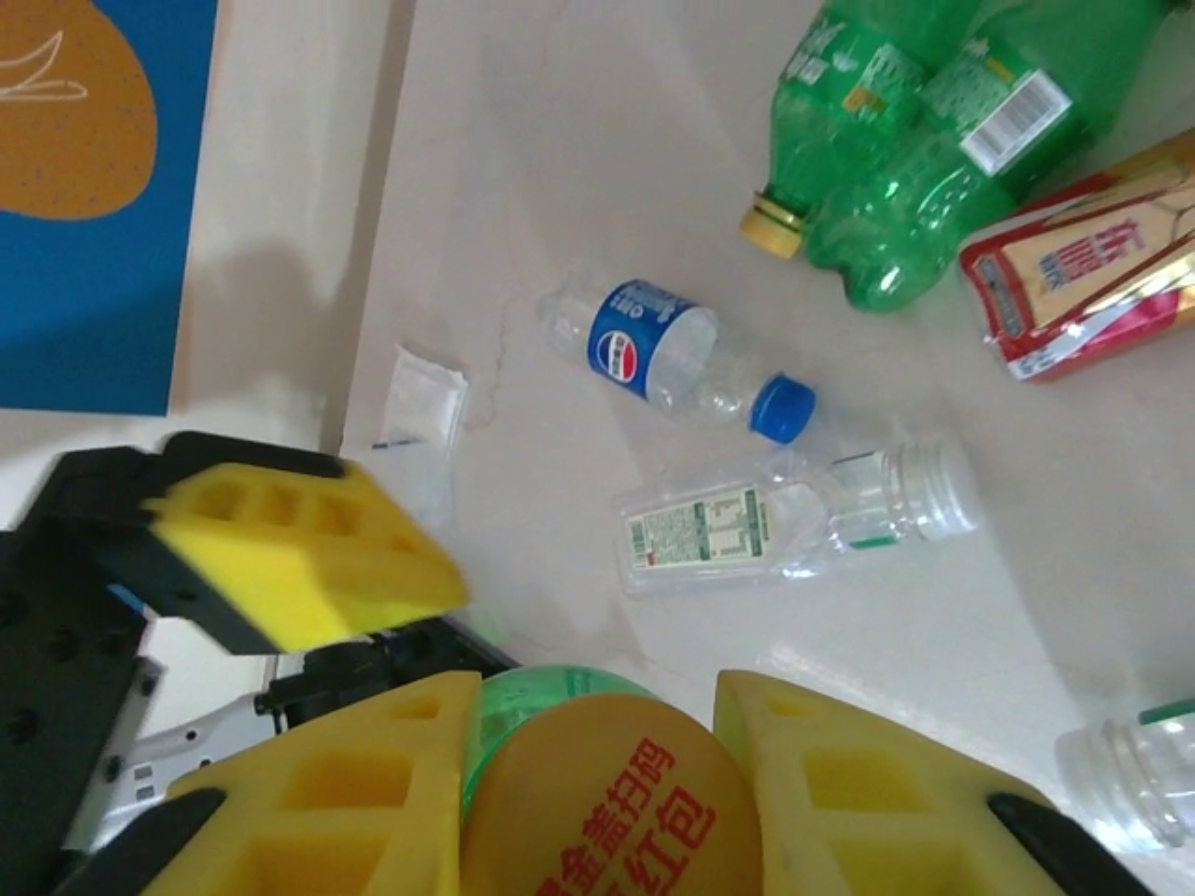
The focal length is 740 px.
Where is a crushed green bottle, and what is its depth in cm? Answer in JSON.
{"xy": [1035, 88], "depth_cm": 24.7}
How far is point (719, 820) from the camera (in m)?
0.074
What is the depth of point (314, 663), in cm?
44.0
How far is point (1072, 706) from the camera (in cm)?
28.4
